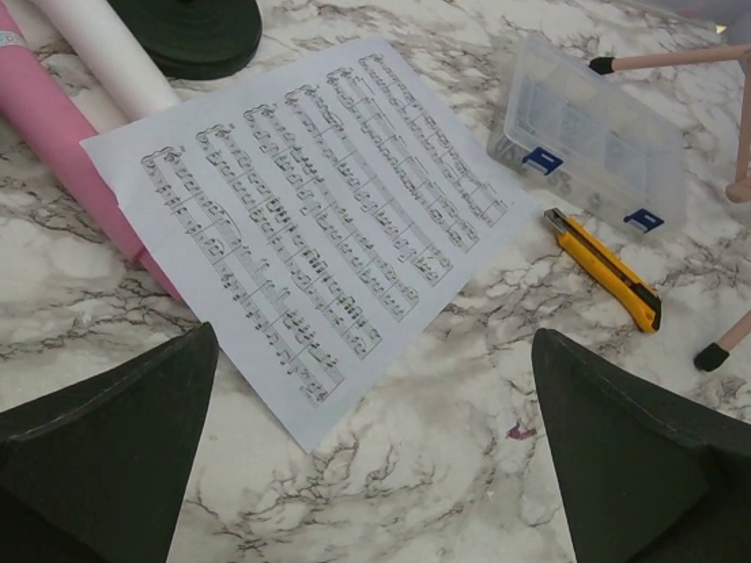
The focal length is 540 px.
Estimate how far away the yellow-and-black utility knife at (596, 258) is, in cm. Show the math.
Actual span ≈ 14.0 cm
Endpoints: (549, 209), (659, 323)
Span in pixels = sqrt((659 - 549)^2 + (323 - 209)^2) = 158 px
Distance = focal length * actual span / span in pixels = 540 * 14.0 / 158 = 47.8 cm
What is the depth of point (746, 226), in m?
0.63
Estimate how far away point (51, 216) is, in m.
0.30
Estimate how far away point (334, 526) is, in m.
0.31
